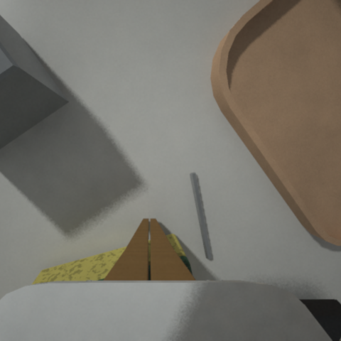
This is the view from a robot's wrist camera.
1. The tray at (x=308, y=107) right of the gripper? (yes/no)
Yes.
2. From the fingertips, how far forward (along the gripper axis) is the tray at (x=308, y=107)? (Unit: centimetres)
2.5 centimetres ahead.
